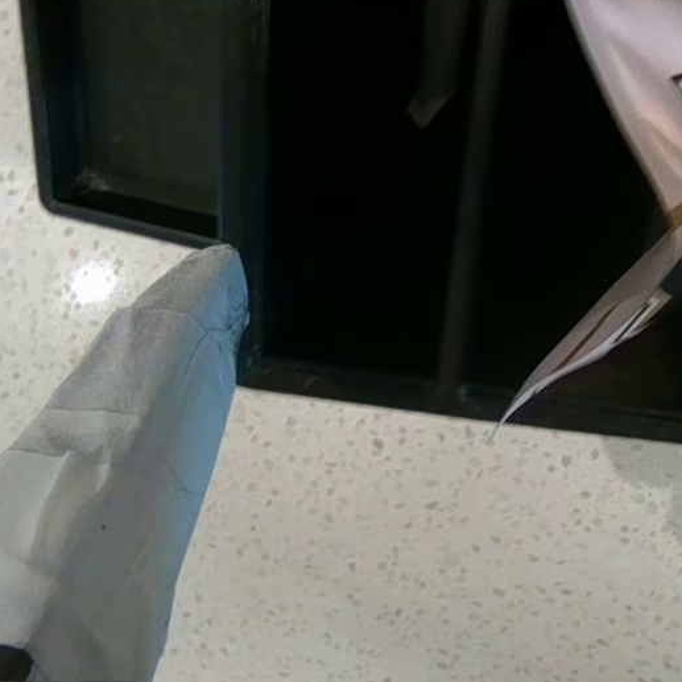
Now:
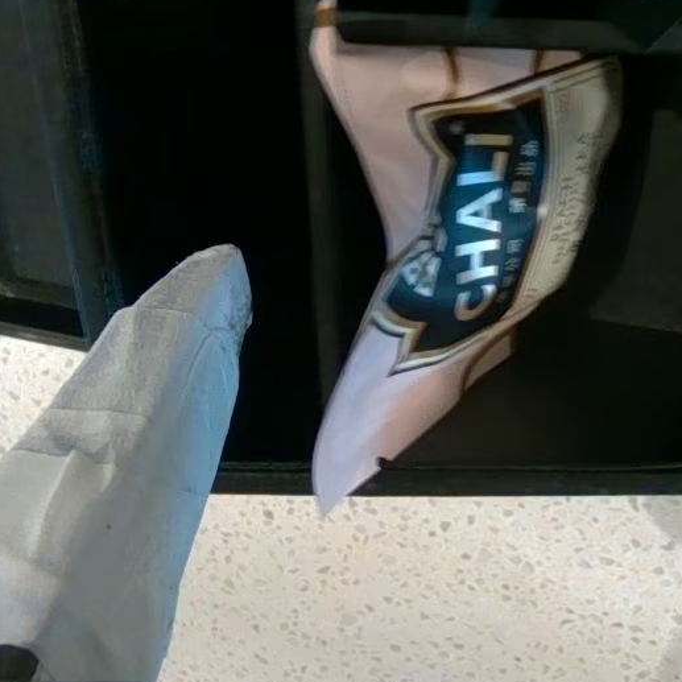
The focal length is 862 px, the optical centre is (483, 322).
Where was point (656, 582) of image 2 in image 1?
out of view
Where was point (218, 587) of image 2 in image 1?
[316, 521]
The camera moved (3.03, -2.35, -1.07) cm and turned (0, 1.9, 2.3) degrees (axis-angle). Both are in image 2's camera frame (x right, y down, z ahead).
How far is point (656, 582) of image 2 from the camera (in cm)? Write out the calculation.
Same point in image 1: out of view, so can't triangulate
Depth ≈ 27.0 cm
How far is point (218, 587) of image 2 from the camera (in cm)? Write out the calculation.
Same point in image 1: (316, 521)
Lens distortion: small
With the camera's turn undone = (316, 521) rotated by (0, -1.9, -2.3) degrees = (294, 530)
Parallax in x = 294 - 218 = 76 px
Pixels from centre = 294 - 483 = -189 px
Depth = (focal length * move right - pixels from centre * move ahead) / parallax = (862 * 3.03 - (-189) * (-1.07)) / 76 = (2611.86 - 202.23) / 76 = 2409.63 / 76 = 31.7 cm
